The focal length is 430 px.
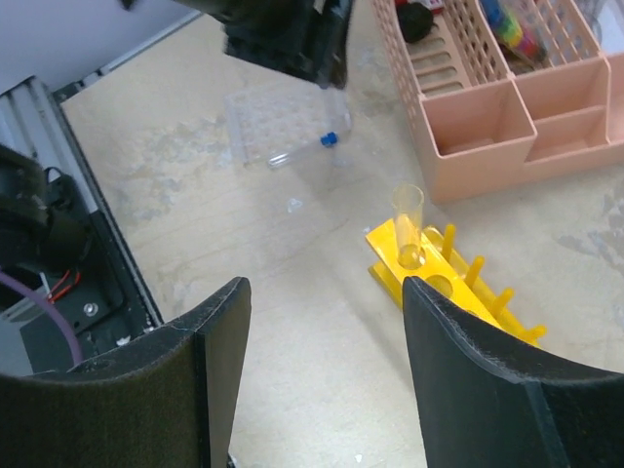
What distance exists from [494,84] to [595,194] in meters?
0.152

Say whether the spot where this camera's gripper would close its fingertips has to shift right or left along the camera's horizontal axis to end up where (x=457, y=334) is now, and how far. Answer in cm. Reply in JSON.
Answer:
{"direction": "right", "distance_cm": 2.7}

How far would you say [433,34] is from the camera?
50.3 centimetres

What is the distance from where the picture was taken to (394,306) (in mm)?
398

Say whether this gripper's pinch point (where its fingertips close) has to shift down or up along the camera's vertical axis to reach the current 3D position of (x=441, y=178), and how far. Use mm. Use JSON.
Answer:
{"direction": "up", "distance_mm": 67}

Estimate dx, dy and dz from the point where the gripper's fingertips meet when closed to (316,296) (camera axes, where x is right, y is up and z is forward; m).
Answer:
(0.000, -0.044, 0.268)

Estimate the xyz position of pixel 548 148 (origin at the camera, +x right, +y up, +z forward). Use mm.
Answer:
(234, 85, 408)

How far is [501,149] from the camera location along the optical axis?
34.6cm

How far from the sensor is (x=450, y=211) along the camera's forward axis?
0.421m

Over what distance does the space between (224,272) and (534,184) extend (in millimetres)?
329

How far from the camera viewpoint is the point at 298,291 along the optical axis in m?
0.423

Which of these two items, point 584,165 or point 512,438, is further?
point 584,165

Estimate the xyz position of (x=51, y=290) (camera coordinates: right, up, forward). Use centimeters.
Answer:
(-27.9, -6.0, 46.2)

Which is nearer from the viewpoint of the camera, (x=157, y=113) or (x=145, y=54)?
(x=157, y=113)

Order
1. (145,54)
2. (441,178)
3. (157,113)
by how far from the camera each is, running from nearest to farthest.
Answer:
(441,178) → (157,113) → (145,54)

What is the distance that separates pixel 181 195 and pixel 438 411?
17.52 inches

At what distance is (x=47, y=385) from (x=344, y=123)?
46.9 centimetres

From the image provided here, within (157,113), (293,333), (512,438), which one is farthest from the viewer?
(157,113)

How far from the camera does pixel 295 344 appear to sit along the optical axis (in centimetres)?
40.4

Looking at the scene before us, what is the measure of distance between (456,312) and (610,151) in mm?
376

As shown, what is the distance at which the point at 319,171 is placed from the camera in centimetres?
47.0

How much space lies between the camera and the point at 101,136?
55.5 cm

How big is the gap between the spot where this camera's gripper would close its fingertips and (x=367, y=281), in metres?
0.269

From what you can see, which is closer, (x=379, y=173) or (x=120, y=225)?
(x=379, y=173)

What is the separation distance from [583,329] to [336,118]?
329 millimetres

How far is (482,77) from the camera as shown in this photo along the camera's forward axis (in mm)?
430

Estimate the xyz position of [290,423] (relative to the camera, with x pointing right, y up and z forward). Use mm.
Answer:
(-20, -171, 378)
